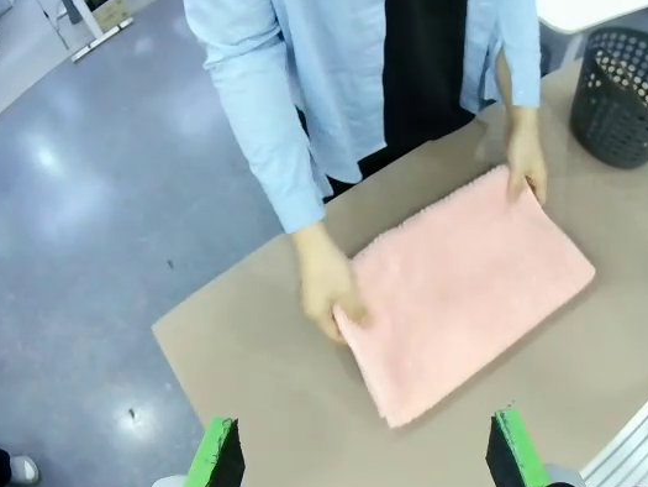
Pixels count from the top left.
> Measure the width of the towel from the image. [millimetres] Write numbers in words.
two hundred fifty millimetres
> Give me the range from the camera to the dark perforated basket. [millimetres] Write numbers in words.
five hundred ninety-eight millimetres
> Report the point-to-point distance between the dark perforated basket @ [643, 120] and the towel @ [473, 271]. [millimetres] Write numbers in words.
three hundred ninety-five millimetres
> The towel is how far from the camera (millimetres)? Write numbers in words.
six hundred seventy-one millimetres
